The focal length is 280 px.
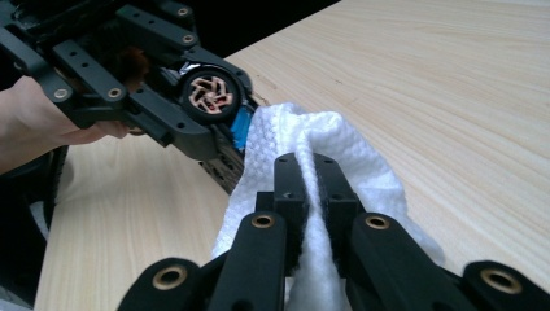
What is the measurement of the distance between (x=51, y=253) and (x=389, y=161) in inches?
12.17

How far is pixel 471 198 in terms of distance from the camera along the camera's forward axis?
181 mm

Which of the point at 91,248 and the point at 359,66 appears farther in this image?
the point at 359,66

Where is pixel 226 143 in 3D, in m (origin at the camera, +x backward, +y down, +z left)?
(-0.131, -0.006, 0.022)

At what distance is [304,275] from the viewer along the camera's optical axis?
7.1 cm

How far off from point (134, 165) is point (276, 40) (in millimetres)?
300

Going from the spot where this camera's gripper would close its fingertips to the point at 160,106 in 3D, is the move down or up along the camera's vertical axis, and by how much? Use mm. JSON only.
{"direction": "up", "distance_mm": 27}

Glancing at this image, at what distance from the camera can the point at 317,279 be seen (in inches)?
2.73

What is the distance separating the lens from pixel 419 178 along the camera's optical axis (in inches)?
7.98

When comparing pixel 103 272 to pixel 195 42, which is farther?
pixel 103 272

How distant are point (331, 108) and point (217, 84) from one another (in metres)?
0.183

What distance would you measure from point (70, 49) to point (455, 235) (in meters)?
0.230

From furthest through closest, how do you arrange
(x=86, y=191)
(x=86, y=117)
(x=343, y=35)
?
(x=343, y=35) → (x=86, y=191) → (x=86, y=117)

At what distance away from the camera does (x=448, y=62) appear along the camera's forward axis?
29.1 cm

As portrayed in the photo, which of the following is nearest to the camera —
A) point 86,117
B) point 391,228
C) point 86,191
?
point 391,228

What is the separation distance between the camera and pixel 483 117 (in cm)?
22.6

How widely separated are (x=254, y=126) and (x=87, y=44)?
98 millimetres

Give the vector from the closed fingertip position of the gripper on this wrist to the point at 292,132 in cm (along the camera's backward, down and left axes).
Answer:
(-0.5, -1.6, 0.1)

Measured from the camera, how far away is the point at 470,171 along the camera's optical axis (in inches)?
7.68

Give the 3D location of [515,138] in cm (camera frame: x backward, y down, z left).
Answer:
(-20.3, -1.3, -17.5)

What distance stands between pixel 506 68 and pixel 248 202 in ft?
0.938

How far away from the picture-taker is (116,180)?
311 mm

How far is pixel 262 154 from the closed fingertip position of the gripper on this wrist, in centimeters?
1.6

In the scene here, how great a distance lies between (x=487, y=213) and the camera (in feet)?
0.562

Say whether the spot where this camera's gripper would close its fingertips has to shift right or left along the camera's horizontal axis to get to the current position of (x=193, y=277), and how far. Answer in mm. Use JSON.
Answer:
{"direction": "left", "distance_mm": 24}

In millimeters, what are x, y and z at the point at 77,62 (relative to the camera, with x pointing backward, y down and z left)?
(-129, -43, 91)

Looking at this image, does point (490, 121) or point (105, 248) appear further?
point (105, 248)
